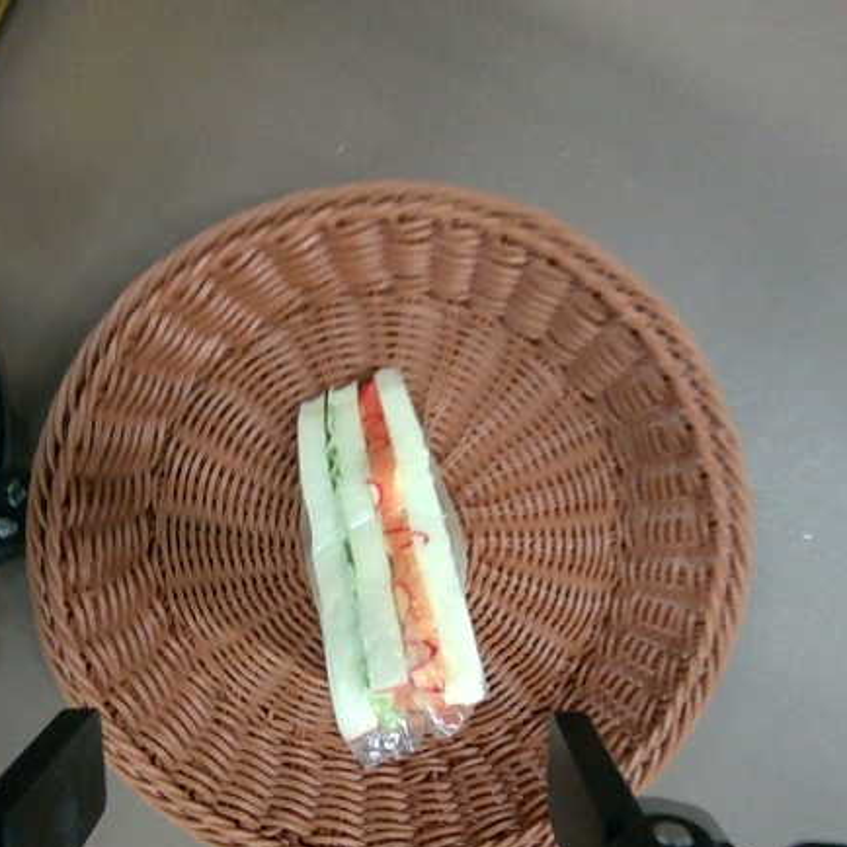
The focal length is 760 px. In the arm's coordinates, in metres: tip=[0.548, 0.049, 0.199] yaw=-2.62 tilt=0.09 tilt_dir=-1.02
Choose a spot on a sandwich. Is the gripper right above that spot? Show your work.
Sandwich: pixel (387, 561)
Going straight down, the gripper lands at: (350, 614)
Error right in the image: about 0.012 m
Error up in the image: about 0.015 m
Image right, in the arm's axes = (cos(yaw), sin(yaw)) = (cos(-2.62), sin(-2.62)) = (-0.867, -0.498)
Image up, in the arm's axes = (-sin(yaw), cos(yaw)) = (0.498, -0.867)
Move = error right * image right + error up * image up = 0.012 * (-0.867, -0.498) + 0.015 * (0.498, -0.867) = (-0.003, -0.019) m
Goal = tip + move = (0.548, 0.049) + (-0.003, -0.019) = (0.545, 0.030) m
Distance to move = sqrt((-0.003)^2 + (-0.019)^2) = 0.019 m
Lined up (within 0.02 m)? 0.019 < 0.02, so yes
